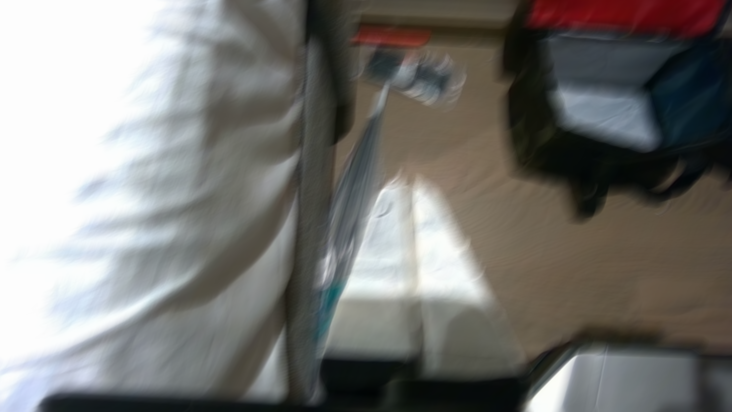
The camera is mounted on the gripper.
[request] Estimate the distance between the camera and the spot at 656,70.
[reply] Around 0.748 m.
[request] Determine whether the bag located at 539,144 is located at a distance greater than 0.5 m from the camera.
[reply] Yes.
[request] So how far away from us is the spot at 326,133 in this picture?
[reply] 0.621 m or so.
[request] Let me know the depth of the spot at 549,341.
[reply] I'd say 0.672 m.
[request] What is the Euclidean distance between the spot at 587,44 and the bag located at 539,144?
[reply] Roughly 0.210 m in a straight line.
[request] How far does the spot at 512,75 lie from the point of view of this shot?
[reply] 0.835 m from the camera.
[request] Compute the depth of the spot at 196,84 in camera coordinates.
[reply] Around 0.217 m.
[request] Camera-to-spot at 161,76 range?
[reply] 0.200 m.
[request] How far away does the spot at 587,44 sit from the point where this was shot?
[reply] Approximately 0.699 m.
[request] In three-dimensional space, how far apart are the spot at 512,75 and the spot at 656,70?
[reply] My estimate is 0.270 m.
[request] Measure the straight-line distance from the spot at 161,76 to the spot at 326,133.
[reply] That's roughly 0.427 m.
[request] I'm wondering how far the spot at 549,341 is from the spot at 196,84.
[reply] Close to 0.697 m.
